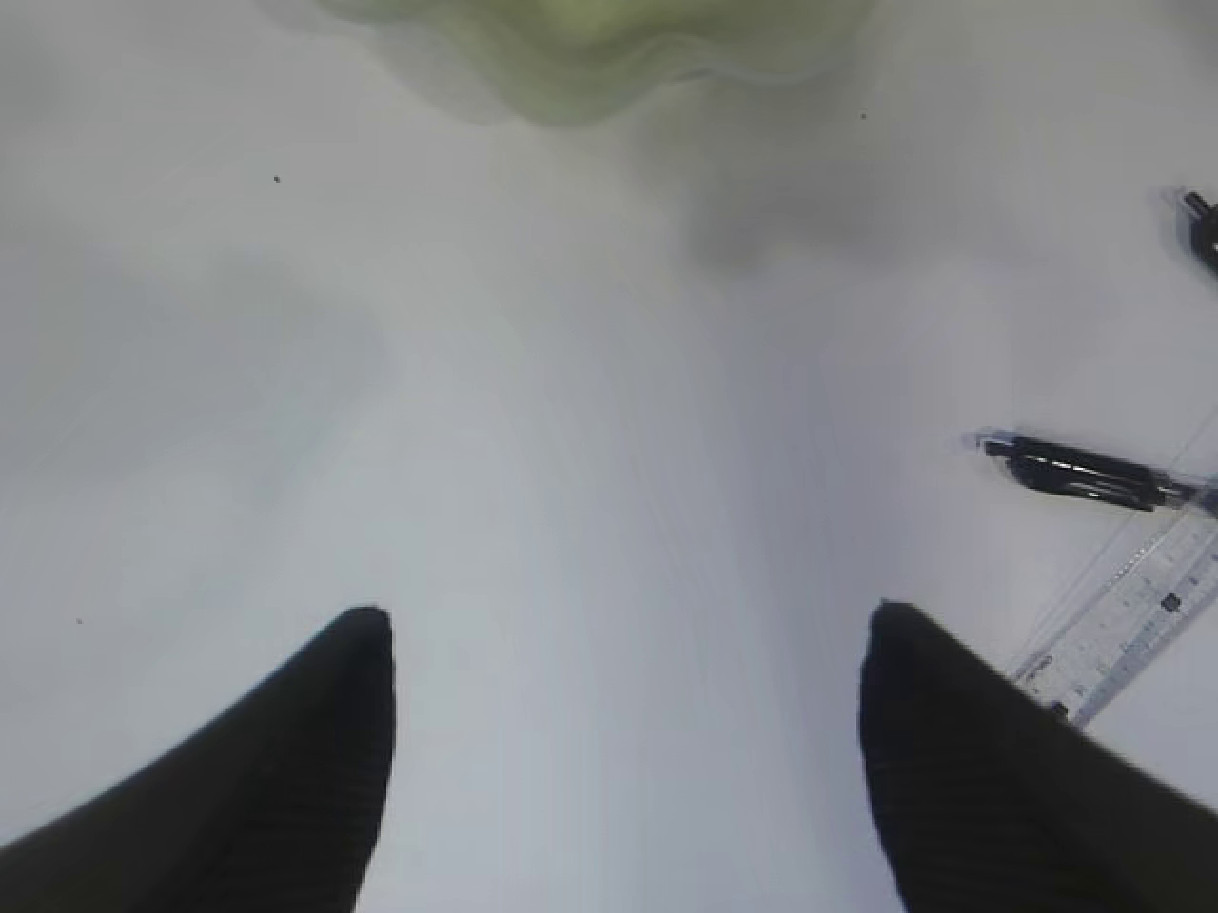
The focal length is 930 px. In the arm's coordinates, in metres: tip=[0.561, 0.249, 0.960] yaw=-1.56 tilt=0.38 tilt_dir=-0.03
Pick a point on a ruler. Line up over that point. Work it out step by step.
Ruler: at (1118, 628)
Spot straight below the gripper: (610, 528)
Gap right in the picture ≈ 0.166 m
Gap up in the picture ≈ -0.032 m
Picture right, in the arm's axes = (cos(yaw), sin(yaw)) = (cos(-1.56), sin(-1.56)) = (0.011, -1.000)
Picture up, in the arm's axes = (-sin(yaw), cos(yaw)) = (1.000, 0.011)
Move = gap right × picture right + gap up × picture up = 0.166 × (0.011, -1.000) + (-0.032) × (1.000, 0.011) = (-0.030, -0.166) m
Goal = tip + move = (0.561, 0.249) + (-0.030, -0.166) = (0.531, 0.083) m
Length of the move = √((-0.030)² + (-0.166)²) = 0.169 m
Lined up to begin with (within 0.02 m)? 0.169 ≥ 0.02, so no
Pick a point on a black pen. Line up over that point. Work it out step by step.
Black pen: at (1047, 466)
Spot straight below the gripper: (610, 528)
Gap right in the picture ≈ 0.141 m
Gap up in the picture ≈ 0.021 m
Picture right, in the arm's axes = (cos(yaw), sin(yaw)) = (cos(-1.56), sin(-1.56)) = (0.011, -1.000)
Picture up, in the arm's axes = (-sin(yaw), cos(yaw)) = (1.000, 0.011)
Move = gap right × picture right + gap up × picture up = 0.141 × (0.011, -1.000) + 0.021 × (1.000, 0.011) = (0.023, -0.141) m
Goal = tip + move = (0.561, 0.249) + (0.023, -0.141) = (0.584, 0.108) m
Length of the move = √(0.023² + (-0.141)²) = 0.143 m
Lined up to begin with (within 0.02 m)? 0.143 ≥ 0.02, so no
